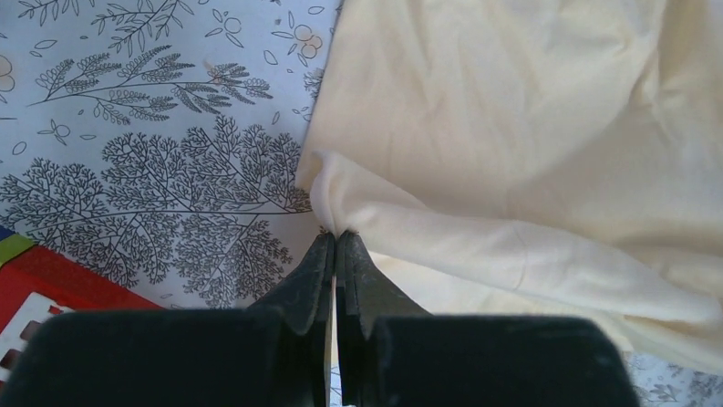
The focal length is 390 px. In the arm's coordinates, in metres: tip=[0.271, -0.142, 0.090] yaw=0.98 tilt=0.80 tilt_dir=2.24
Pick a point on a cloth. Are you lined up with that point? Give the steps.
Cloth: pixel (517, 153)
Spot straight below the gripper: (300, 210)
Offset right in the image ≈ 0.142 m
Offset up in the image ≈ 0.032 m
Image right, in the arm's axes = (cos(yaw), sin(yaw)) = (cos(0.98), sin(0.98)) = (0.557, 0.830)
Image up, in the arm's axes = (-sin(yaw), cos(yaw)) = (-0.830, 0.557)
Move = offset right · image right + offset up · image up = 0.142 · (0.557, 0.830) + 0.032 · (-0.830, 0.557) = (0.053, 0.136) m
Goal = tip + move = (0.271, -0.142) + (0.053, 0.136) = (0.324, -0.006) m
Distance to move = √(0.053² + 0.136²) = 0.146 m
Lined up (within 0.02 m)? 0.146 ≥ 0.02, so no
